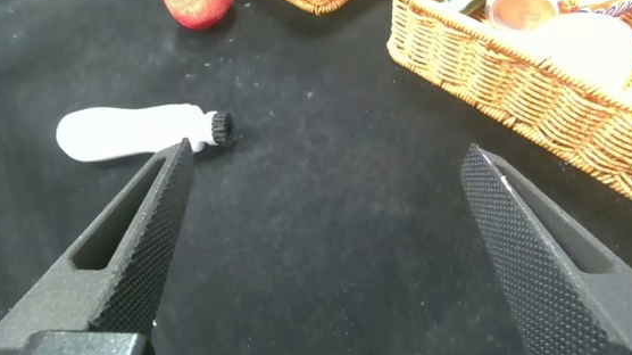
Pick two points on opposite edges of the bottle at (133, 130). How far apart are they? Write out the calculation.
Real size ≈ 15.2 cm
Edges: (56, 138), (232, 121)
Apparent size = √((232 - 56)² + (138 - 121)²) = 177 px
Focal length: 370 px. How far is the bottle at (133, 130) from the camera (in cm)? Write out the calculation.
Depth = focal length · real size / apparent size = 370 · 15.2 / 177 = 31.8 cm
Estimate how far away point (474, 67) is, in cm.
26.0
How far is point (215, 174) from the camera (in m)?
0.298
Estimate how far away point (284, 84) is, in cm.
33.4
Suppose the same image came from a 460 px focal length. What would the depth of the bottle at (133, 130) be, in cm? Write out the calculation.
Depth = focal length · real size / apparent size = 460 · 15.2 / 177 = 39.5 cm
